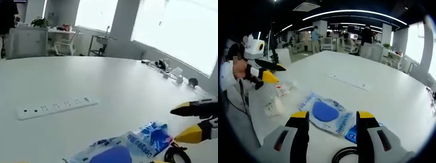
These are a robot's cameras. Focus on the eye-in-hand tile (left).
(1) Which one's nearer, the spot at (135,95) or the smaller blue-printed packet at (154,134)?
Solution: the smaller blue-printed packet at (154,134)
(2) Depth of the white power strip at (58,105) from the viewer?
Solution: 433 millimetres
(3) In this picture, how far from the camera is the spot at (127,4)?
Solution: 2788 millimetres
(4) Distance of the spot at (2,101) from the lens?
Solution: 362 millimetres
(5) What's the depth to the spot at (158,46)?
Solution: 2480 millimetres
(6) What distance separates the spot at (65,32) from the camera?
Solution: 3169 millimetres
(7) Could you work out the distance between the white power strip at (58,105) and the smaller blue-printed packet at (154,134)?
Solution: 330 millimetres
